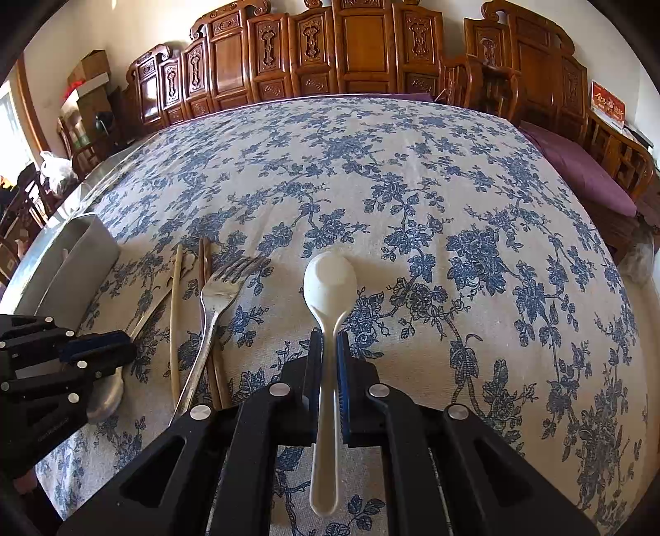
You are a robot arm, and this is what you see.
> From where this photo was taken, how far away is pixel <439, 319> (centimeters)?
That's 13.6 centimeters.
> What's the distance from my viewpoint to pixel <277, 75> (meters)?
It's roughly 0.927 meters from the lens.
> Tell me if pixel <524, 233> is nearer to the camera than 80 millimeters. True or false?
False.
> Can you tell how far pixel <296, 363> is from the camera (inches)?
The camera is 3.8 inches from pixel <296, 363>.
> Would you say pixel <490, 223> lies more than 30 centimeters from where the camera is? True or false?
False.
